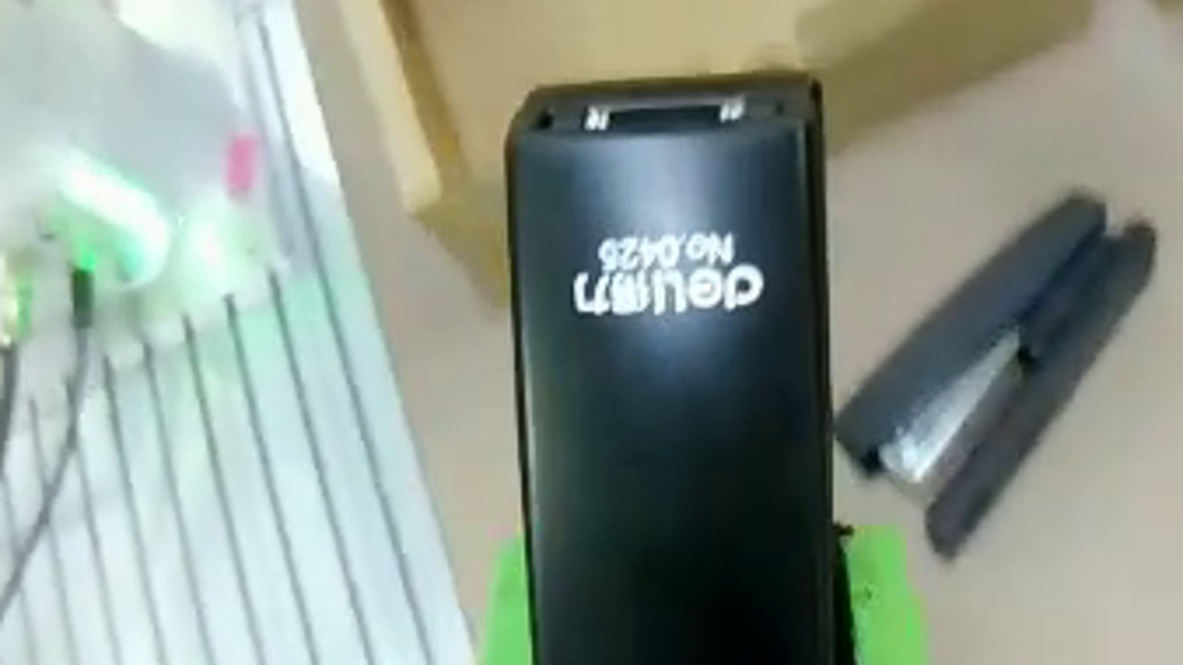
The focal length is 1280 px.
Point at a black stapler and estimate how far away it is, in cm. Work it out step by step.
Pixel: (964, 397)
Opposite edges: (899, 481), (1109, 218)
Size in pixels = sqrt((1109 - 899)**2 + (481 - 218)**2) = 337 px
Real size ~ 10.7 cm
Distance = focal length * real size / size in pixels = 1280 * 10.7 / 337 = 40.6 cm
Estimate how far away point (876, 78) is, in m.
0.414
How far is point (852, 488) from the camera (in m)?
0.408
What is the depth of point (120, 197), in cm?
66.0
